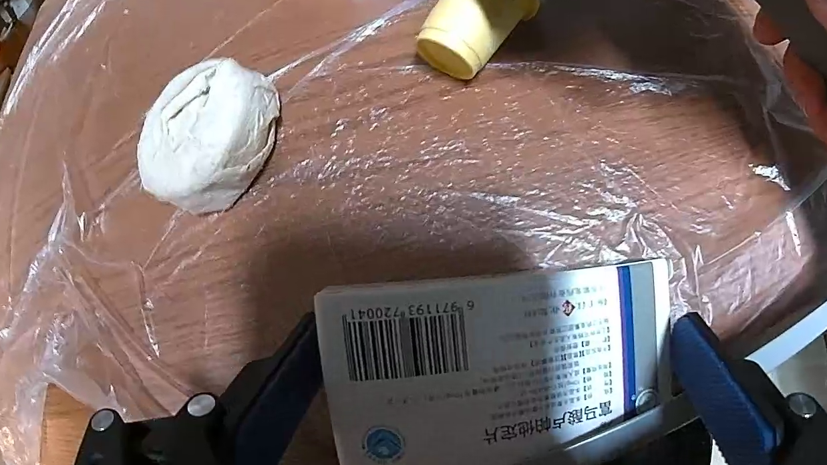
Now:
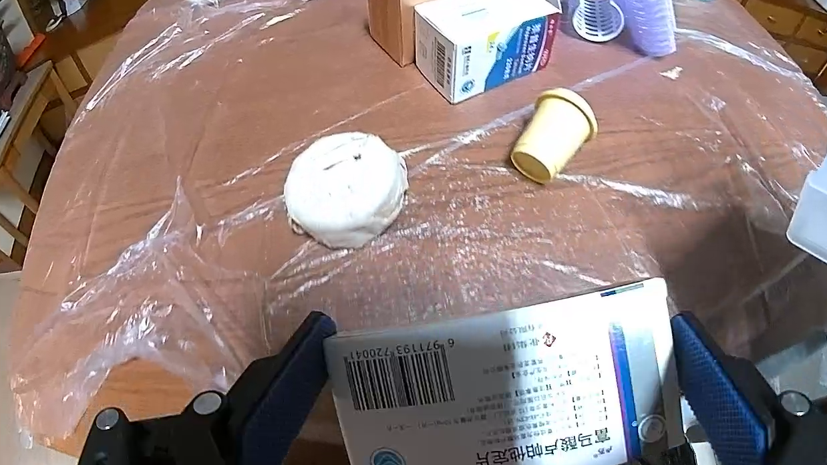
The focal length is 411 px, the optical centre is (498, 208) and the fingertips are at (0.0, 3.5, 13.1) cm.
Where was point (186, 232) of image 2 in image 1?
[73, 226]
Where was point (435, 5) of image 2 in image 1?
out of view
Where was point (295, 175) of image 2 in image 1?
[145, 132]
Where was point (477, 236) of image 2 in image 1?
[373, 167]
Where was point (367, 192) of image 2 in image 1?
[213, 137]
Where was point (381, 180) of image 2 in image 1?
[229, 117]
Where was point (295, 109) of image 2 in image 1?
[172, 50]
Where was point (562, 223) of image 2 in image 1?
[494, 131]
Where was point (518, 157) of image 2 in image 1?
[425, 47]
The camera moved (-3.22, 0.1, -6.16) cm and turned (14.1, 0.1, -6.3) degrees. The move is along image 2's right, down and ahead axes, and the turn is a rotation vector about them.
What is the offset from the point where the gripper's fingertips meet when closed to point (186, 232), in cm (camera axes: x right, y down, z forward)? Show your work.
In image 1: (73, 226)
Lens distortion: too large to triangulate
Estimated depth ≈ 17.1 cm
Right of the camera ≈ -16.5 cm
Down from the camera ≈ 1.3 cm
Offset = (right, down, depth) - fingertips = (-16.5, 1.3, 17.1) - (0.0, 3.5, 13.1) = (-16.5, -2.2, 4.0) cm
Between the fingers? no
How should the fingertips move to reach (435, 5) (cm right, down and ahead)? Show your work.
In image 1: out of view, so can't triangulate
Estimated depth ≈ 21.5 cm
Right of the camera ≈ -3.7 cm
Down from the camera ≈ -11.7 cm
Offset = (right, down, depth) - fingertips = (-3.7, -11.7, 21.5) - (0.0, 3.5, 13.1) = (-3.7, -15.2, 8.4) cm
Between the fingers? no
